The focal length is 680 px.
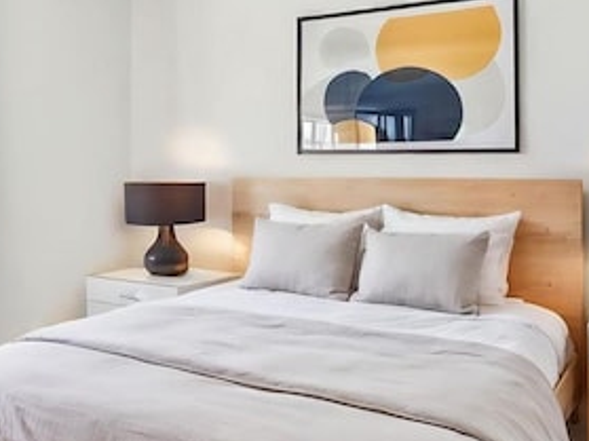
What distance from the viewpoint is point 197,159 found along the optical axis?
4.52 meters

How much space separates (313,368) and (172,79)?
288 cm

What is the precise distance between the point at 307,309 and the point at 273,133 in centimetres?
148

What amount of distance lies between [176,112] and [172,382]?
9.07 feet

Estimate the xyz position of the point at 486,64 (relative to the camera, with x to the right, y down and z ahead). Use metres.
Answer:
(1.00, -0.83, 3.61)

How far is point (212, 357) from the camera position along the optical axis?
232 cm

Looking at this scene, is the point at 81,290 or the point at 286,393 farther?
the point at 81,290

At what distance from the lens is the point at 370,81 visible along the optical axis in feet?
12.8

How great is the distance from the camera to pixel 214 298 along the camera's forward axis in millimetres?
3299

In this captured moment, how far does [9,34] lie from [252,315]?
2272 millimetres

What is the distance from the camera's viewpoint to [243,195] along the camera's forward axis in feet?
14.1

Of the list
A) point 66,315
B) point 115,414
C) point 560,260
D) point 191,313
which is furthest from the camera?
point 66,315

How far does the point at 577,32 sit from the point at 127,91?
9.37 ft

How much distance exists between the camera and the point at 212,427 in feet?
6.08

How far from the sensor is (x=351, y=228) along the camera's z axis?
3.49 m

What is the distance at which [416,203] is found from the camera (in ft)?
12.3

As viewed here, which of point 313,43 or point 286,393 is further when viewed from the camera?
point 313,43

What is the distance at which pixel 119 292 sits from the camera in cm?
414

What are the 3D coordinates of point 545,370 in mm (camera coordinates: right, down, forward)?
(920, 545, 2666)

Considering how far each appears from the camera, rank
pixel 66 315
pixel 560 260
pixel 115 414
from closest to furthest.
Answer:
pixel 115 414 → pixel 560 260 → pixel 66 315

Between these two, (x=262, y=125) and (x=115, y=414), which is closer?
(x=115, y=414)

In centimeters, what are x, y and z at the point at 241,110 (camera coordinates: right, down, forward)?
(-35, -71, 435)

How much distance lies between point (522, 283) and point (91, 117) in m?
2.79
